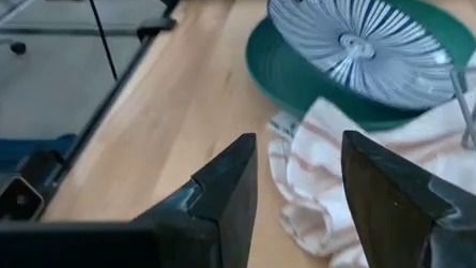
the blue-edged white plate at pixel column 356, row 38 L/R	right
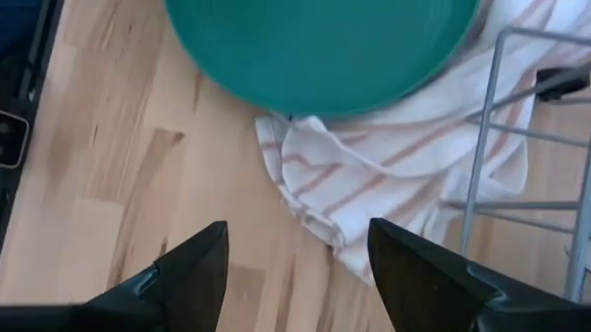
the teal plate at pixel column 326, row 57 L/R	right
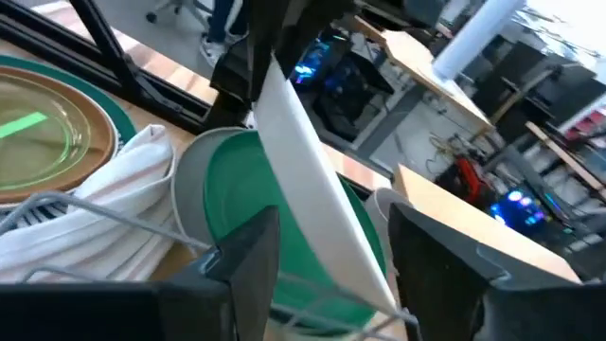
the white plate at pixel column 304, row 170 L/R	left
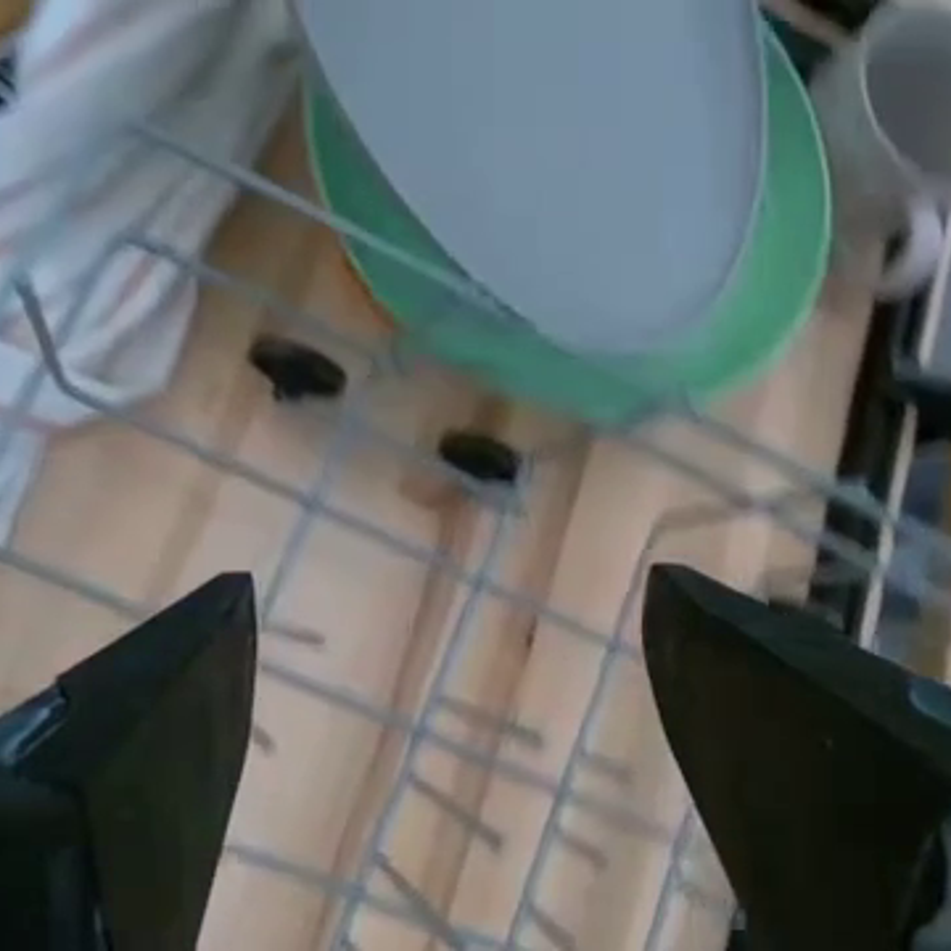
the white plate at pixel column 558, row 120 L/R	right
